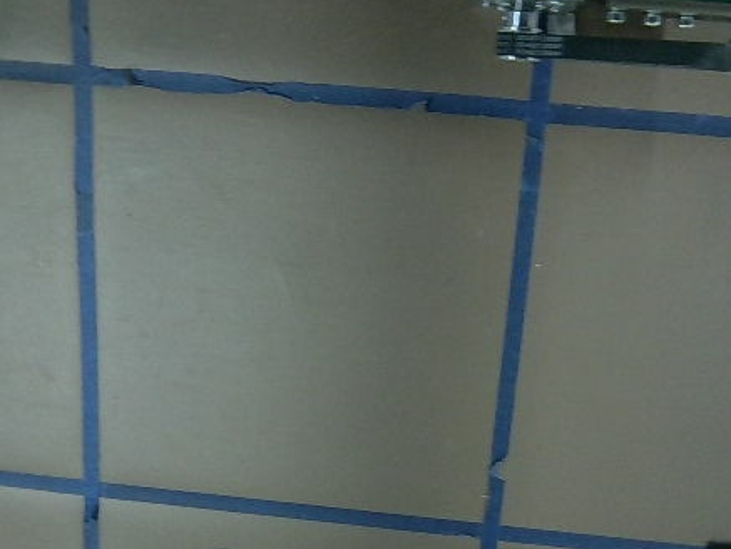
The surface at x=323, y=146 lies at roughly 410 millimetres from the camera.
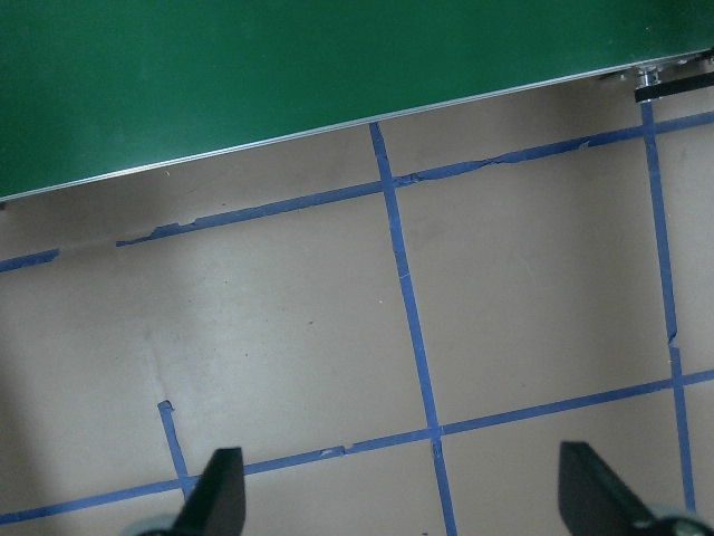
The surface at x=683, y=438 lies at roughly 504 millimetres from the camera.
